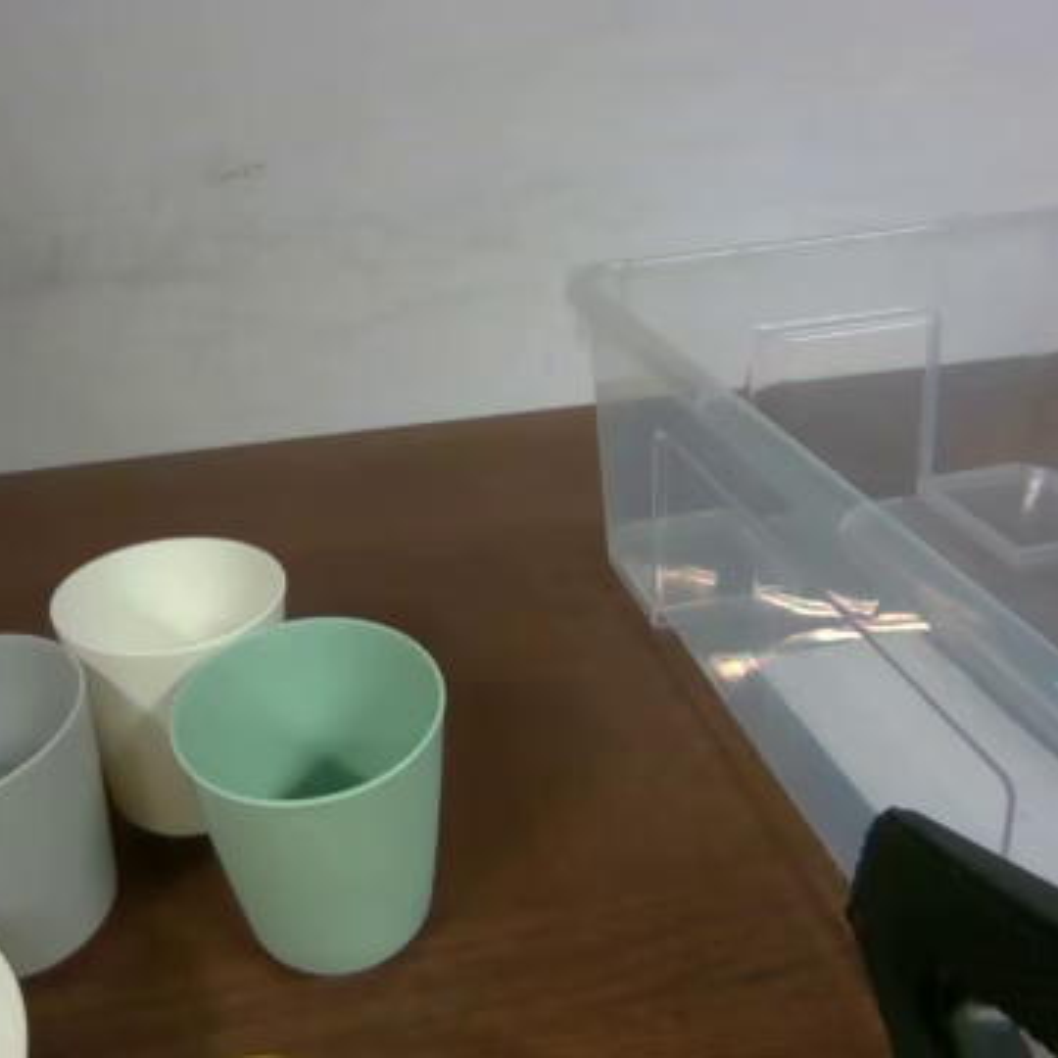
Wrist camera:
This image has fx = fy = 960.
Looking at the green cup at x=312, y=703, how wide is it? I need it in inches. 2.6
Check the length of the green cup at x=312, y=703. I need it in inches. 4.0
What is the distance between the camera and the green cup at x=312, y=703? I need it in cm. 30.5
